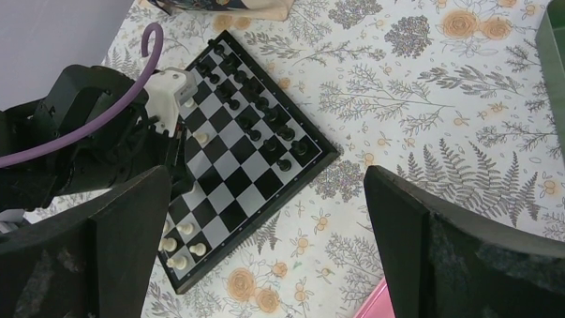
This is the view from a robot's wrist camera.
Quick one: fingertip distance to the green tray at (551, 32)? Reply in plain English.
0.363 meters away.

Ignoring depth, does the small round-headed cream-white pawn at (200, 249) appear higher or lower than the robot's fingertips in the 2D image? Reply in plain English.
The small round-headed cream-white pawn at (200, 249) is lower in the 2D image.

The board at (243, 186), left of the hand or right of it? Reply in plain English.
Left, I think.

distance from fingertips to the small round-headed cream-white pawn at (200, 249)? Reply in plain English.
It's 0.372 meters.

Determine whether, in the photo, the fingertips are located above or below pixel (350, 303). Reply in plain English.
The fingertips appear above pixel (350, 303) in the photo.

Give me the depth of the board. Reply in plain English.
I'd estimate 0.488 meters.

